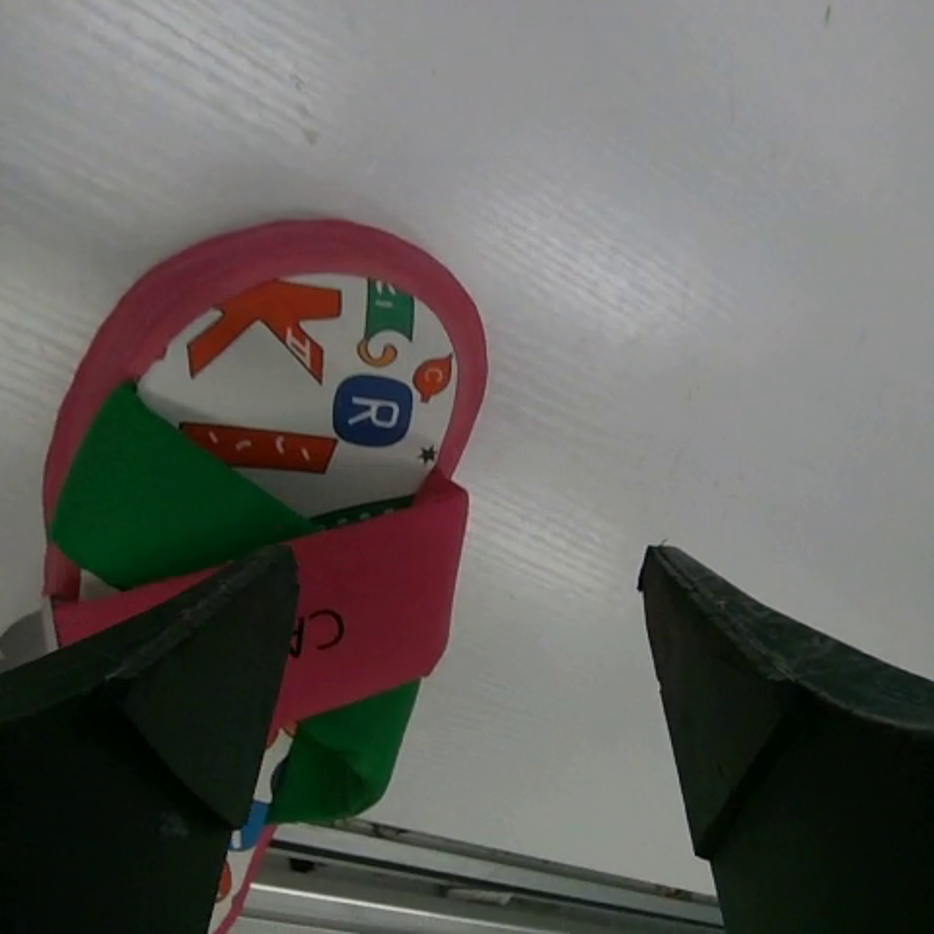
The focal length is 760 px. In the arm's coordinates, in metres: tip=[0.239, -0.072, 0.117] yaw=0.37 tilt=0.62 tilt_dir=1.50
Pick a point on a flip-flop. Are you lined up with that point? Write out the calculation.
Flip-flop: pixel (318, 399)
Going straight down, the gripper lands at: (397, 448)
Offset right in the picture ~ -0.021 m
Offset up in the picture ~ 0.017 m
Picture right, in the arm's axes = (cos(yaw), sin(yaw)) = (cos(0.37), sin(0.37)) = (0.932, 0.362)
Picture up, in the arm's axes = (-sin(yaw), cos(yaw)) = (-0.362, 0.932)
Move = offset right * picture right + offset up * picture up = -0.021 * (0.932, 0.362) + 0.017 * (-0.362, 0.932) = (-0.026, 0.008) m
Goal = tip + move = (0.239, -0.072) + (-0.026, 0.008) = (0.213, -0.064) m
Length of the move = sqrt((-0.026)**2 + 0.008**2) = 0.027 m
Lined up (within 0.02 m)? 0.027 >= 0.02, so no
